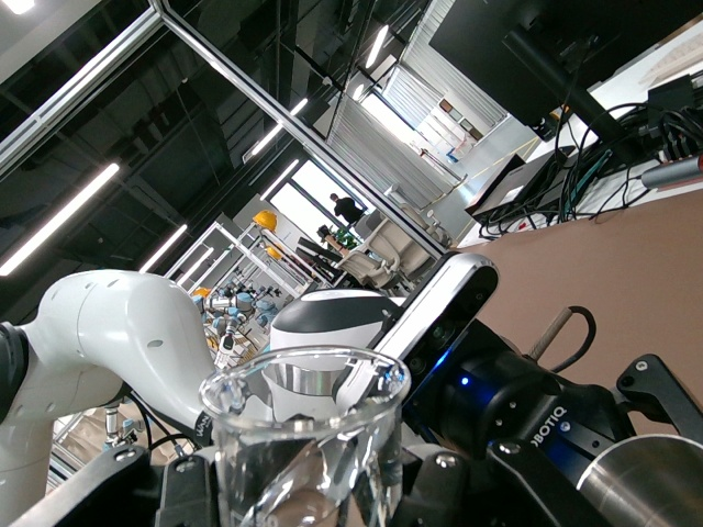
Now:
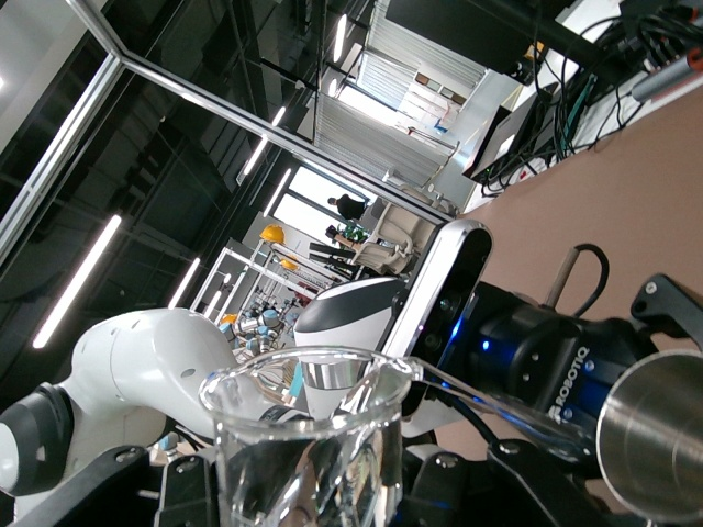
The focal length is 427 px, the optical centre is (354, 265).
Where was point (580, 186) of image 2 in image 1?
[574, 251]
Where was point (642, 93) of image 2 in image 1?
[650, 180]
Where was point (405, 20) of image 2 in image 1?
[447, 51]
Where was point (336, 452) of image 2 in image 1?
moved
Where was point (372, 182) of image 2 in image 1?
[374, 194]
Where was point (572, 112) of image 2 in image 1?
[583, 180]
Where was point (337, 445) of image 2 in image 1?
moved
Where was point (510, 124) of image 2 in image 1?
[521, 174]
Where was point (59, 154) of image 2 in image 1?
[77, 91]
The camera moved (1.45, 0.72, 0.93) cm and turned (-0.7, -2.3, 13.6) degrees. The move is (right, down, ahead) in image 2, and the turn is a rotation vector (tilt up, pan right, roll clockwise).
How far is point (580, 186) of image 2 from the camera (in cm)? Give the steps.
Match in image 1: (574, 251)
Lens distortion: small
Without the rotation = (574, 251) rotated by (0.7, 2.3, -13.6) degrees = (586, 191)
Parallax in x = 586 - 580 = 6 px, too small to triangulate
Depth by eye ~ 68.0 cm
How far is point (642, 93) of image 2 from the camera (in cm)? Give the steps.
Match in image 1: (650, 180)
Lens distortion: small
Without the rotation = (650, 180) rotated by (0.7, 2.3, -13.6) degrees = (647, 101)
Parallax in y = 101 - 93 = 8 px, too small to triangulate
Depth by eye ~ 61.7 cm
